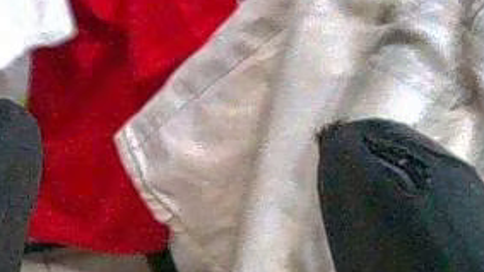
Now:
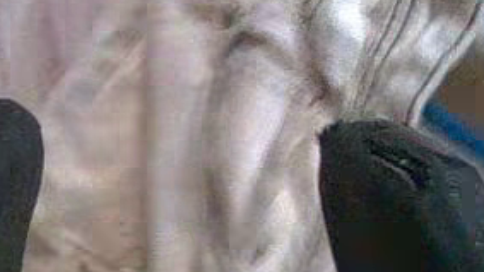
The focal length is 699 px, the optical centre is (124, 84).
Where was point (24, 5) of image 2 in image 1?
out of view
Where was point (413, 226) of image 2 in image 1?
on the gripper
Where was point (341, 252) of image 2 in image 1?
on the gripper
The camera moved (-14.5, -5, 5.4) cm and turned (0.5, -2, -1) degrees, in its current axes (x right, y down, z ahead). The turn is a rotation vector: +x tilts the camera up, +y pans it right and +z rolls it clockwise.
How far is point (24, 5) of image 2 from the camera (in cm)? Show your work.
Match in image 1: out of view, so can't triangulate
Depth ≈ 66.5 cm
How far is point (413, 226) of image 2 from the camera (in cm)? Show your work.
Match in image 1: it moves with the camera, so can't triangulate
Depth ≈ 7.3 cm
